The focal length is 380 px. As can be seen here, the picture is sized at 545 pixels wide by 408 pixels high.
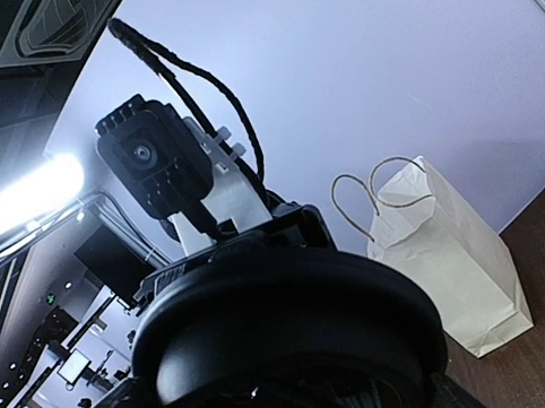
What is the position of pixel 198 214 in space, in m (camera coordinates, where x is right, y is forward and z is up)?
(-0.035, 0.180, -0.005)

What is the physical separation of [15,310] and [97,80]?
396.0 centimetres

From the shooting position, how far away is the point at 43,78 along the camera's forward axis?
2309mm

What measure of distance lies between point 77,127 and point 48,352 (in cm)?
356.4

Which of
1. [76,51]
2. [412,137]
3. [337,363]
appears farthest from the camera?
[76,51]

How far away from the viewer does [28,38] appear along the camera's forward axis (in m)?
1.724

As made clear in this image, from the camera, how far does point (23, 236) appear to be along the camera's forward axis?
0.636m

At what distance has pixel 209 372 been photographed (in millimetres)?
72

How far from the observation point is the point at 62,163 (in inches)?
32.74

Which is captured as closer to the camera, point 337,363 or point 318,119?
point 337,363

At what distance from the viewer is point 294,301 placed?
0.080 metres

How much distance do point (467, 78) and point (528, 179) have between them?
261 millimetres

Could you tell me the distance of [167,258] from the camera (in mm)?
913

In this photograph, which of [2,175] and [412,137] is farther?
[2,175]

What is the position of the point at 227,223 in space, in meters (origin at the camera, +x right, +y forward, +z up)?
(-0.023, 0.197, -0.010)

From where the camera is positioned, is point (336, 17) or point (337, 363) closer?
point (337, 363)

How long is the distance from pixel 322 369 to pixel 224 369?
0.071 feet

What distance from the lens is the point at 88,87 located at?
2.576ft

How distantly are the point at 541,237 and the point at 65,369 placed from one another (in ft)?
12.991

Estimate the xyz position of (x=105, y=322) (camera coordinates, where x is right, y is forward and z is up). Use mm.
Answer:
(-1746, 3637, -1245)

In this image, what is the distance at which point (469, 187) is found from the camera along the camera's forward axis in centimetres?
73.3

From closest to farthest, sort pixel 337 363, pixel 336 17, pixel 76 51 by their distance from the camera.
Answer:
1. pixel 337 363
2. pixel 336 17
3. pixel 76 51

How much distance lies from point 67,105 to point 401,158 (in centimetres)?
76.9
